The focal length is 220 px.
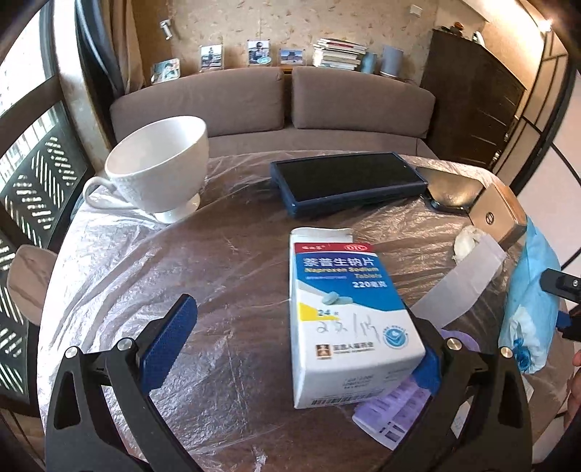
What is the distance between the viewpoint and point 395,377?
0.223ft

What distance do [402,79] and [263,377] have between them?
1.726 metres

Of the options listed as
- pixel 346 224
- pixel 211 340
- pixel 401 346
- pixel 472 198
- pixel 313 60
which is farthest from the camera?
pixel 313 60

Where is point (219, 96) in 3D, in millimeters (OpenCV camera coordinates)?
(-322, -666, 868)

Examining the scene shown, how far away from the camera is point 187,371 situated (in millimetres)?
108

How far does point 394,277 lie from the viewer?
0.505ft

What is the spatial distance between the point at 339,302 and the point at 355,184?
135 millimetres

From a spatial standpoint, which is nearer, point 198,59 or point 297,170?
point 297,170

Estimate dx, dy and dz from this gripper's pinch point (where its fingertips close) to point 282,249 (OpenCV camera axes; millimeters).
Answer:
(-4, -26, 35)

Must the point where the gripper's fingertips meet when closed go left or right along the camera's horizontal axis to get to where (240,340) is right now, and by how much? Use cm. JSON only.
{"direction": "left", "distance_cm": 2.9}

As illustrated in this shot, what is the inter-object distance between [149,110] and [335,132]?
97.9 centimetres

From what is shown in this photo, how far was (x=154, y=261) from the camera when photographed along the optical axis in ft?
0.497

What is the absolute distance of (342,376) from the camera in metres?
0.062

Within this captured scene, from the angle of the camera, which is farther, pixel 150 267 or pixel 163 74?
pixel 163 74

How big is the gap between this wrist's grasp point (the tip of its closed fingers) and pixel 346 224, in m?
0.084

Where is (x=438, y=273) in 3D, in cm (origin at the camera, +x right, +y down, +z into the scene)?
(12.9, 3.1, 15.7)

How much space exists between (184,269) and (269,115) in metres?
1.058

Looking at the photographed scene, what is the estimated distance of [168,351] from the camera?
7.4 centimetres

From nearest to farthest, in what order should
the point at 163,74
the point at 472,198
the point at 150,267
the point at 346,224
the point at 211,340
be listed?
1. the point at 211,340
2. the point at 150,267
3. the point at 346,224
4. the point at 472,198
5. the point at 163,74

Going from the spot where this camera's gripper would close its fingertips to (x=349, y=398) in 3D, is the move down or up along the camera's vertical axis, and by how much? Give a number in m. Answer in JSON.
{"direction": "down", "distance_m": 0.035}

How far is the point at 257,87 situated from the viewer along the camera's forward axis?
2.875ft

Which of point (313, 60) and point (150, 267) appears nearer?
point (150, 267)

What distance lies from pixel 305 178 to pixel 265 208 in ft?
0.143

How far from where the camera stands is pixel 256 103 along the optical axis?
3.070 ft

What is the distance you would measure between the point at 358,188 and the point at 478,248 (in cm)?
11.3

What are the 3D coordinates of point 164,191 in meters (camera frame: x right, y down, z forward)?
(-0.083, -0.030, 0.131)

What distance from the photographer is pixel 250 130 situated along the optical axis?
40.69 inches
